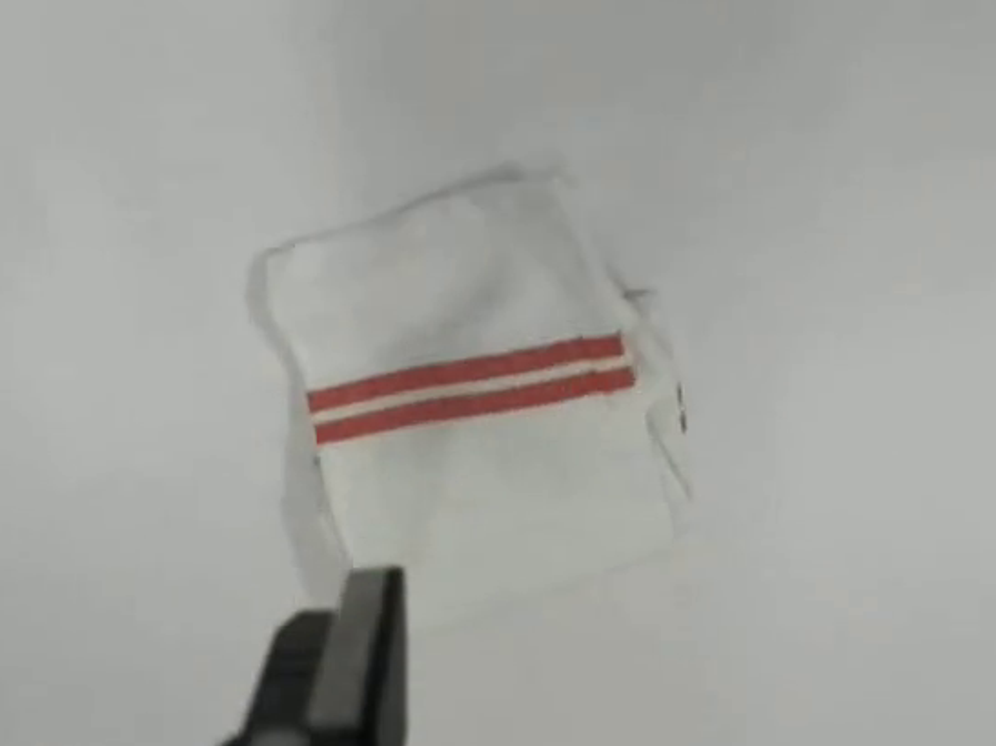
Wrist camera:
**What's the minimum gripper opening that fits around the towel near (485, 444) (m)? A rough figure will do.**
around 0.18 meters

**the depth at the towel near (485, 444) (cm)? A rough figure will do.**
around 59 centimeters

